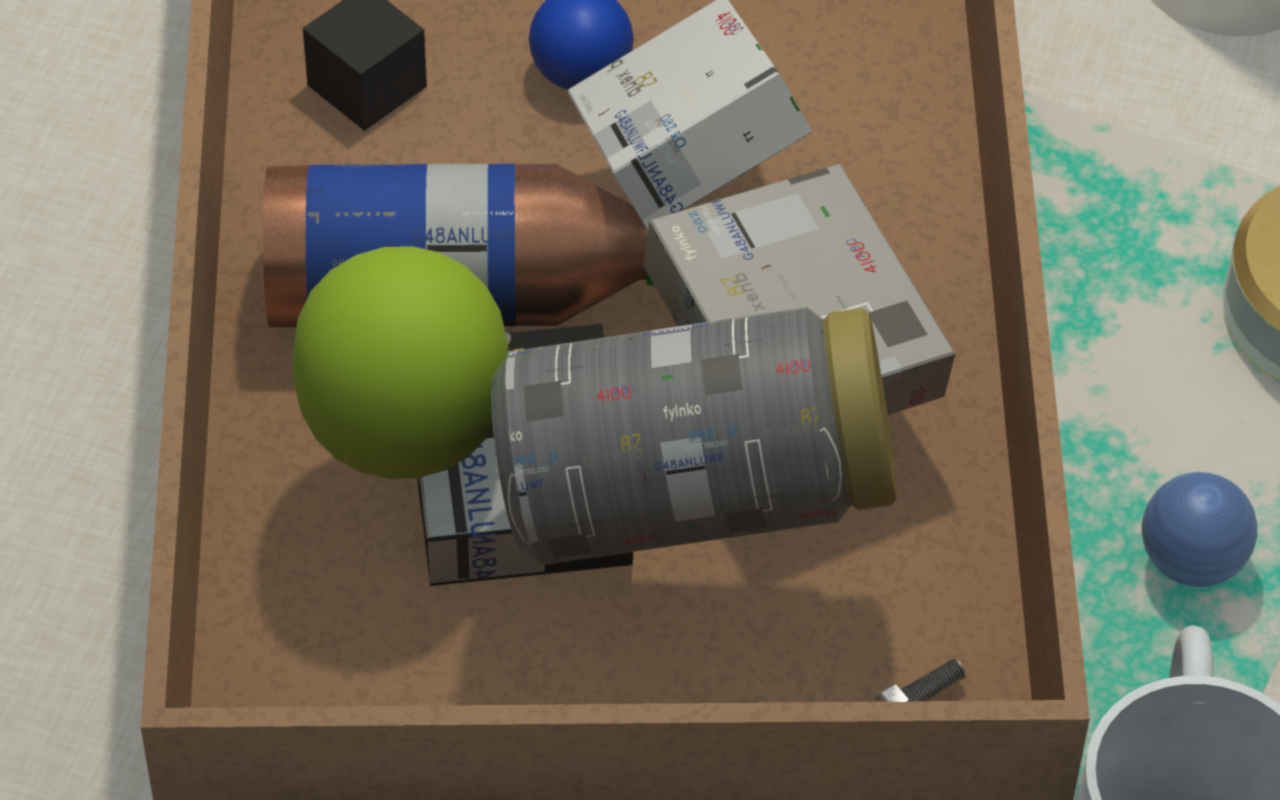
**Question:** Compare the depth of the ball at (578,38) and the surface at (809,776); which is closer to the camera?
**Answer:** The surface at (809,776)

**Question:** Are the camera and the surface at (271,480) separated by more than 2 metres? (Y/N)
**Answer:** N

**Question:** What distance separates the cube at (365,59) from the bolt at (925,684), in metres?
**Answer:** ~0.33 metres

